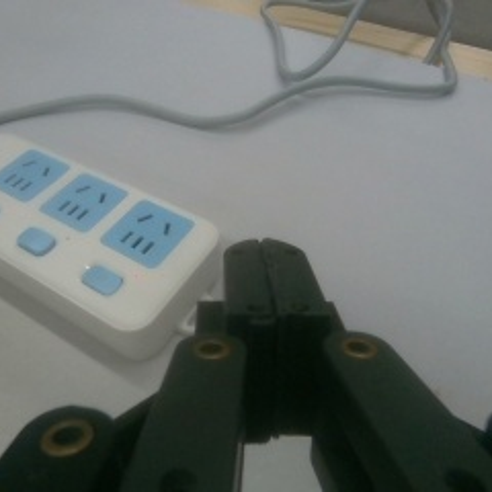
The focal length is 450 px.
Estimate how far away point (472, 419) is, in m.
0.188
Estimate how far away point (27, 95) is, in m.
0.353
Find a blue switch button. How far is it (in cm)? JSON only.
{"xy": [99, 277], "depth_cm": 20.0}
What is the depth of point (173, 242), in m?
0.212
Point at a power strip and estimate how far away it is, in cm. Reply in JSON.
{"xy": [105, 251], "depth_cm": 21.0}
